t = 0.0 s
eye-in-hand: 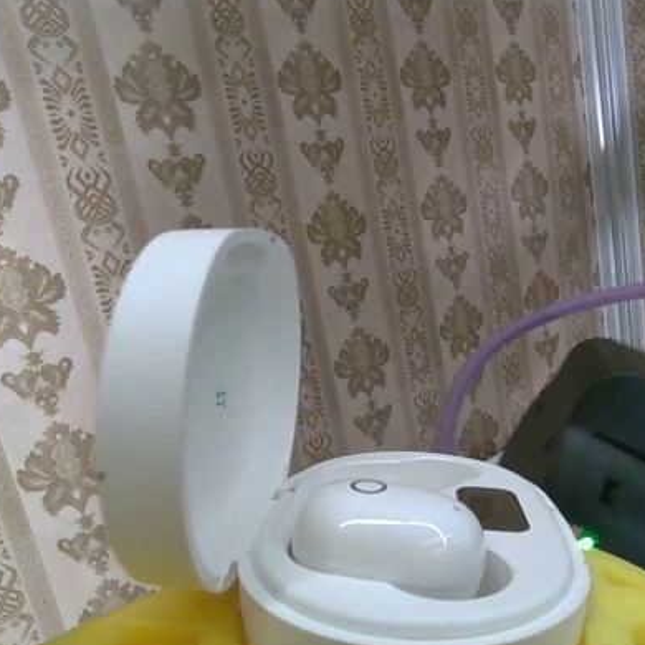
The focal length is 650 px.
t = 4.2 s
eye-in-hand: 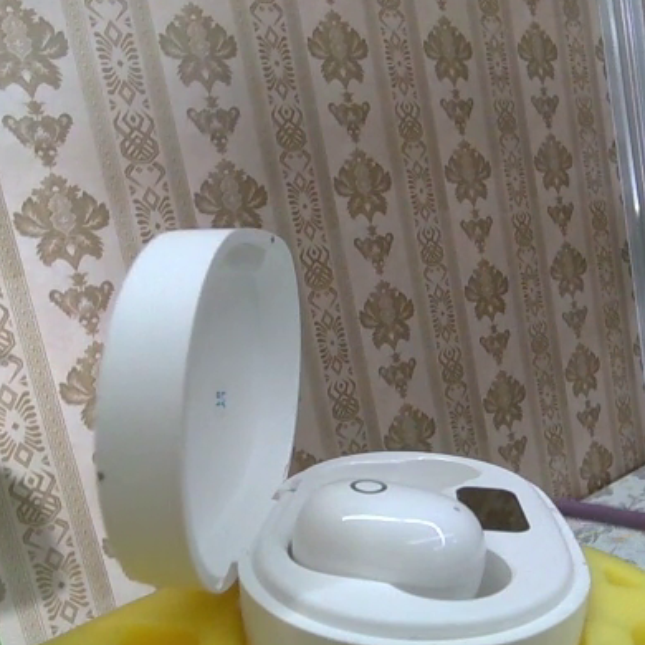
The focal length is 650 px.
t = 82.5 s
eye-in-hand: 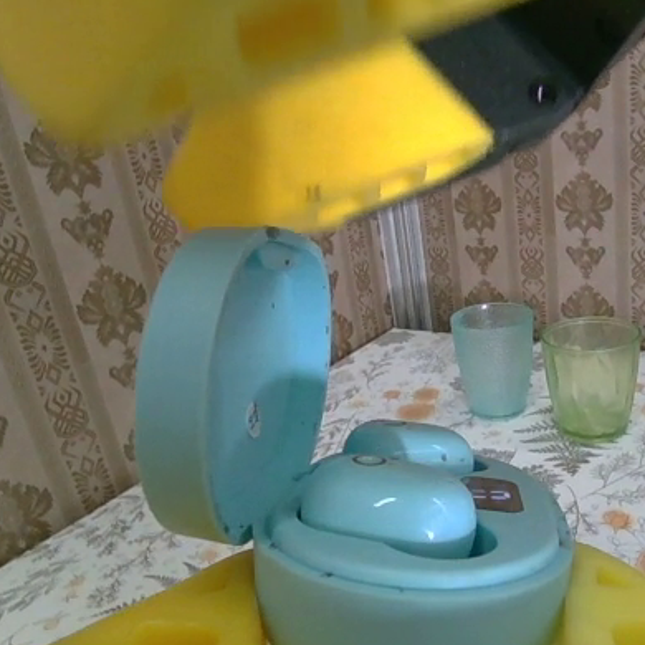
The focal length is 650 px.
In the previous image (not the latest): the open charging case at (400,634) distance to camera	2.2 in.
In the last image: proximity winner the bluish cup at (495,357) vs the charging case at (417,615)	The charging case.
